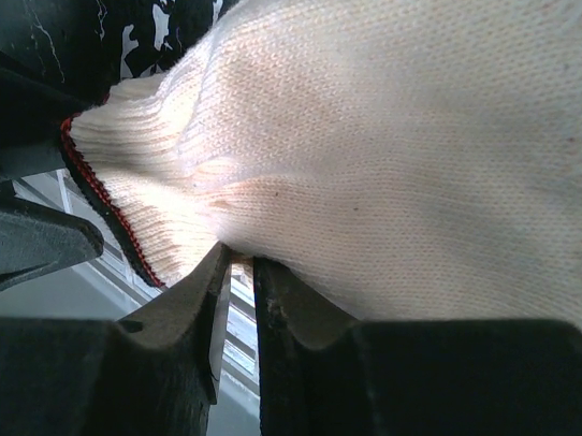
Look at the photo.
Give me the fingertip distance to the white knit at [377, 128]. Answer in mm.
76 mm
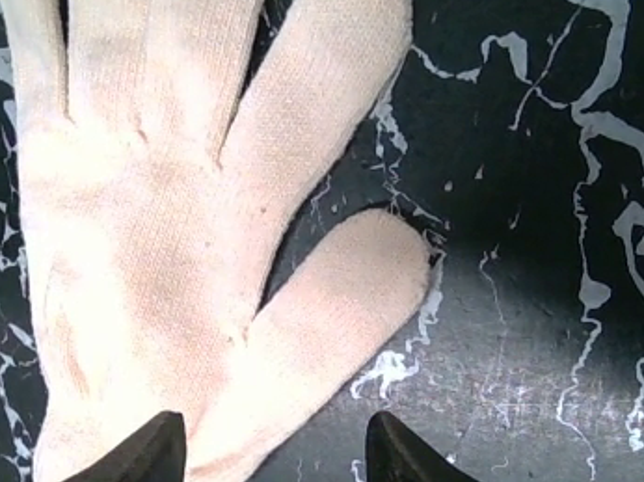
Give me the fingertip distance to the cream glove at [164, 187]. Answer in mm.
92 mm
